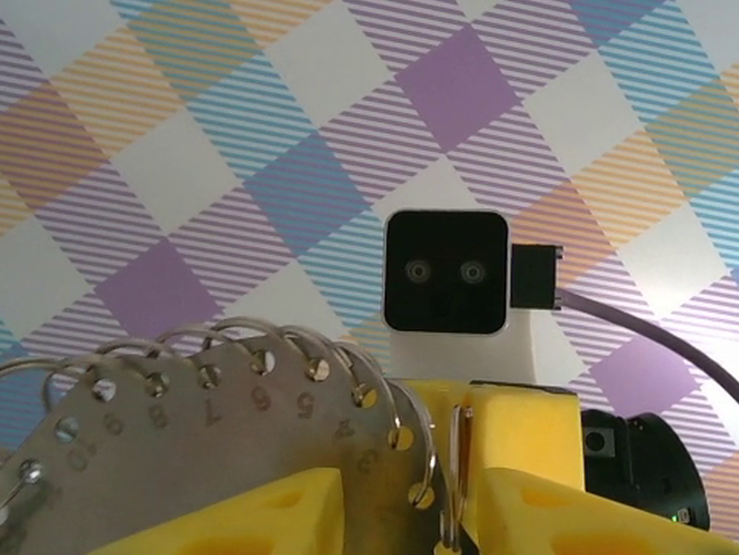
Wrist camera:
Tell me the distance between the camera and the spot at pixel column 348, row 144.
about 57.3 cm
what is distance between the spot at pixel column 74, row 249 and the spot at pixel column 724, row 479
about 70.8 cm
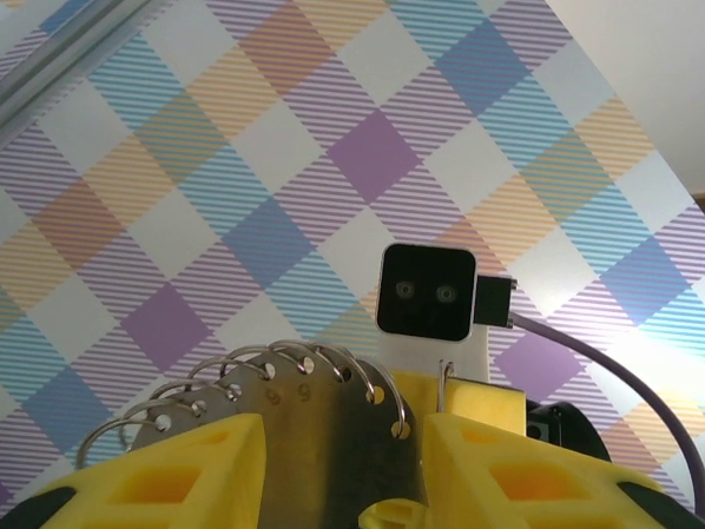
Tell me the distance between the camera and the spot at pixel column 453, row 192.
about 59.7 cm
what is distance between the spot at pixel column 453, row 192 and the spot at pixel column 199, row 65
about 36.0 cm
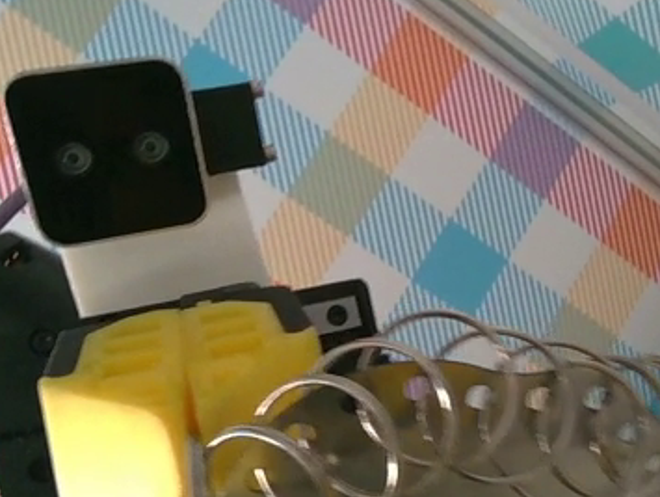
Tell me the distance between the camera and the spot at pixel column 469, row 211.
about 86.7 cm
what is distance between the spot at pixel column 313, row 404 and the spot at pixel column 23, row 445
about 9.2 cm
